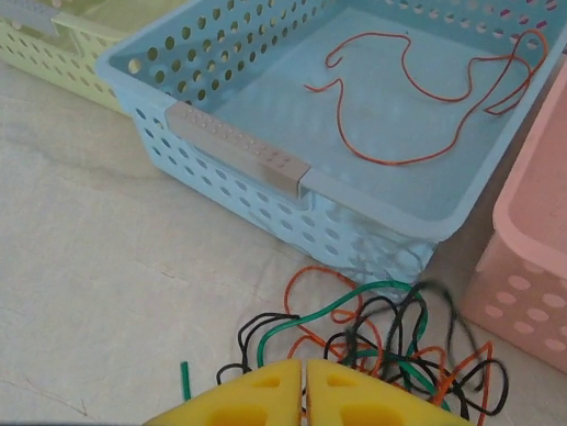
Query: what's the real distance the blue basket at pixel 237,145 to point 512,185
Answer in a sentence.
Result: The distance of the blue basket at pixel 237,145 from point 512,185 is about 11.8cm.
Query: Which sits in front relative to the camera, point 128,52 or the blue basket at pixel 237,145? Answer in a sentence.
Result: Point 128,52 and the blue basket at pixel 237,145 differ in depth, and the closer of them is the blue basket at pixel 237,145.
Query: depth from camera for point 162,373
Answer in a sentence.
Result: The distance between the lens and point 162,373 is 21.5cm.
